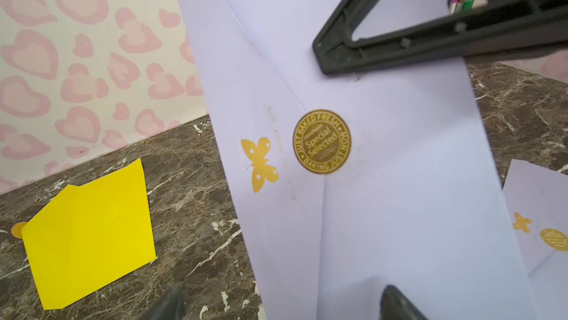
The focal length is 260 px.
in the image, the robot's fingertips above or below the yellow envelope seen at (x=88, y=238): below
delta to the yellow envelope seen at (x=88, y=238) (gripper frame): left by 27.2 cm, then down by 17.6 cm, then forward by 21.3 cm
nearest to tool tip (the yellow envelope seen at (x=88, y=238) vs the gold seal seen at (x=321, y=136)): the gold seal
